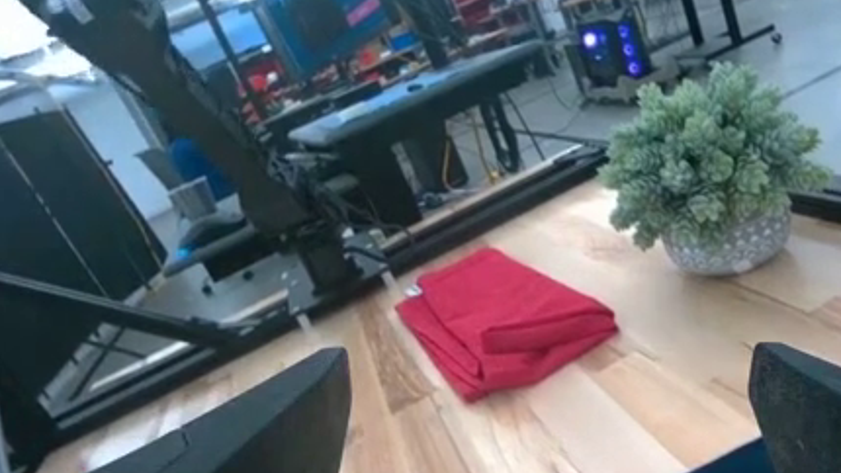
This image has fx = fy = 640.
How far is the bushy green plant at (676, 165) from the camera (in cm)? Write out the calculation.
Physical size ≈ 13.2 cm
Edges: (608, 187), (804, 125)
Size in the image = √((804 − 608)² + (187 − 125)²) = 206 px
Distance = focal length × physical size / size in the image = 640 × 13.2 / 206 = 41.0 cm
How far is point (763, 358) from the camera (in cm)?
10.3
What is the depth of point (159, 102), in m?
0.578
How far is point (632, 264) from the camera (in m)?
0.554
